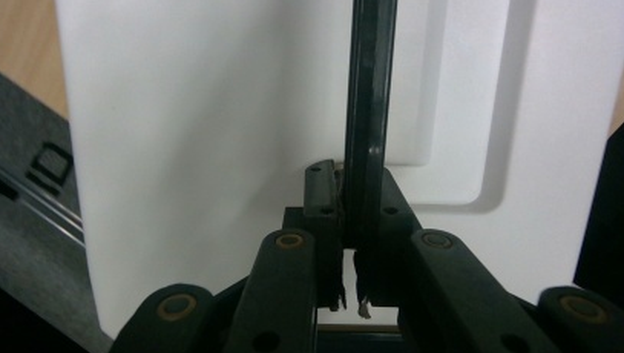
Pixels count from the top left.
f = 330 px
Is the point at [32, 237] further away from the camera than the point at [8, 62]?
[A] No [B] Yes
[B] Yes
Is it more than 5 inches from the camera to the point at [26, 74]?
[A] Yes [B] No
[A] Yes
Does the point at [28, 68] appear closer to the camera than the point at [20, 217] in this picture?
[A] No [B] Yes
[B] Yes
